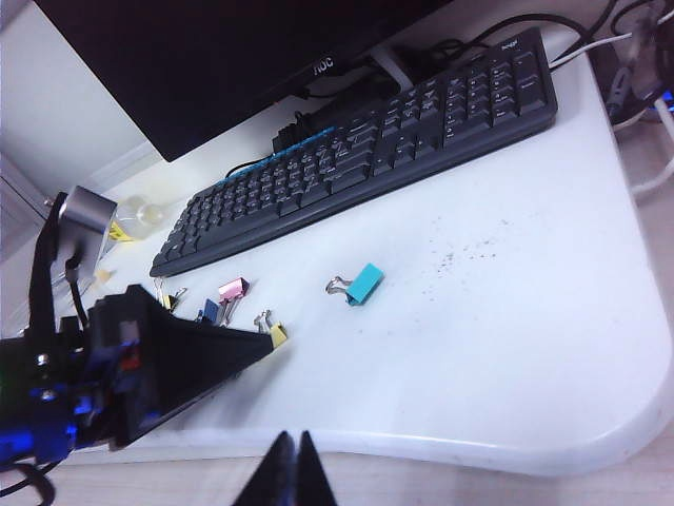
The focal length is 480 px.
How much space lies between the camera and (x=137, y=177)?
2.648 feet

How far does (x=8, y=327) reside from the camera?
0.840 meters

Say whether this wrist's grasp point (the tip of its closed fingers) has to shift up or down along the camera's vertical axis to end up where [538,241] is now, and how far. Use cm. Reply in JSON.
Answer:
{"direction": "up", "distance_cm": 4.2}

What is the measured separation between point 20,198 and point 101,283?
15.49 inches

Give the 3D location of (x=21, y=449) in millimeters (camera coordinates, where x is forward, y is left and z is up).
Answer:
(213, 143, -88)

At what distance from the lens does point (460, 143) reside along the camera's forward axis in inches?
14.06

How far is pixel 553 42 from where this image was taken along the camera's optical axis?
0.443 metres

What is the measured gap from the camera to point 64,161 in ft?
2.757

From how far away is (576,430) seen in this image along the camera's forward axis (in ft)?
0.565

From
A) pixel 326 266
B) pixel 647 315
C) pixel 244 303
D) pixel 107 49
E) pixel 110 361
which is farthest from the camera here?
pixel 107 49

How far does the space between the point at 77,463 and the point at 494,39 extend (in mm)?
586

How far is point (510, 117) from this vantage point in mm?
340

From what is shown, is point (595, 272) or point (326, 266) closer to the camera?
point (595, 272)

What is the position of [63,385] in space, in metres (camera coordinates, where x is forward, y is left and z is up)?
(0.219, 0.127, -0.061)

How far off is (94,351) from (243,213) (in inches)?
11.78

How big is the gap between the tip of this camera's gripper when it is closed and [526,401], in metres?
0.127

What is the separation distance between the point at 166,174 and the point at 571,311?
0.709m

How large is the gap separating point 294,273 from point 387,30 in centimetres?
24.5

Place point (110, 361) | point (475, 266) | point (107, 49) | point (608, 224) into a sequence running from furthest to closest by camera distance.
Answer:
point (107, 49) → point (475, 266) → point (608, 224) → point (110, 361)

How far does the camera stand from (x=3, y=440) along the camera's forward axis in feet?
0.680

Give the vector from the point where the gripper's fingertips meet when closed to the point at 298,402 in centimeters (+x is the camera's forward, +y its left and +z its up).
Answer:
(16.8, 1.6, -4.6)

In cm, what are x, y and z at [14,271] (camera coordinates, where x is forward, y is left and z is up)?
(87.8, 60.1, -3.7)

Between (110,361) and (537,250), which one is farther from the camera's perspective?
(537,250)

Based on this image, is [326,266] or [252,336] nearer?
[252,336]

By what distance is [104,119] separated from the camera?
0.750m

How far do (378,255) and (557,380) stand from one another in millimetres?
162

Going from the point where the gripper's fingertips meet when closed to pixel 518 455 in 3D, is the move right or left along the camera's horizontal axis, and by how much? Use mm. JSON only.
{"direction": "right", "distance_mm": 74}
